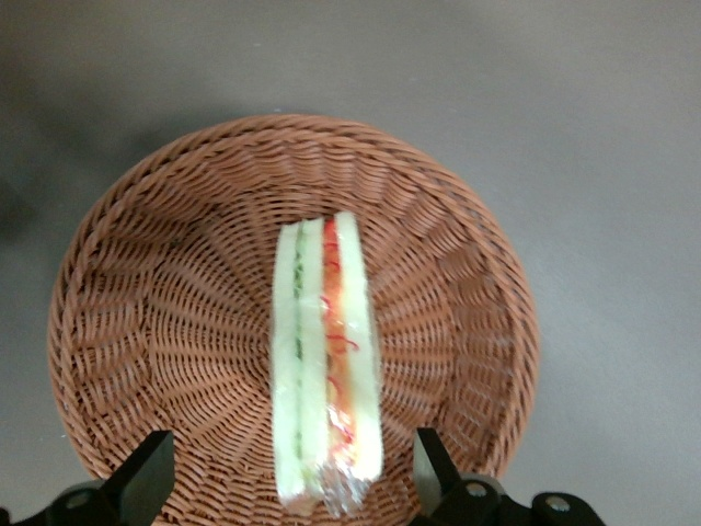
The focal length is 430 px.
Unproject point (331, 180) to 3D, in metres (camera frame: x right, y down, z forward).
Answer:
(-0.014, -0.056, 0.268)

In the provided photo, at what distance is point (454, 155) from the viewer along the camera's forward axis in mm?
285

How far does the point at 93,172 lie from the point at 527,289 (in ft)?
0.952

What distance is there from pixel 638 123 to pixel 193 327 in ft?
1.080

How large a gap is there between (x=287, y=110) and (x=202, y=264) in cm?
11.7

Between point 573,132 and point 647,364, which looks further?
point 647,364

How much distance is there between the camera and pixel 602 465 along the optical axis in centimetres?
32.5

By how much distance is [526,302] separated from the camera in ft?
0.798

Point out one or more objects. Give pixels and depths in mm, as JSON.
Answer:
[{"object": "basket", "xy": [165, 318], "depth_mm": 289}, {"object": "sandwich", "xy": [326, 362], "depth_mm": 203}]

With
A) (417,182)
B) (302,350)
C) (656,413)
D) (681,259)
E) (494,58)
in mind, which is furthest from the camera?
(656,413)

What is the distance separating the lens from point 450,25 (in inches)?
10.70

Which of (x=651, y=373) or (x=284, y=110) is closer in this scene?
(x=284, y=110)

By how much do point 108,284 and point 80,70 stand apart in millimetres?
143

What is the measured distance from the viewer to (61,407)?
0.258 m

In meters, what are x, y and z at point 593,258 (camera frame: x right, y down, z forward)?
(0.169, -0.008, 0.297)

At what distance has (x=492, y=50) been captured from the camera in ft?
0.900

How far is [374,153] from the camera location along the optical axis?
0.230 meters

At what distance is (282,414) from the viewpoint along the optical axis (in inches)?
7.58
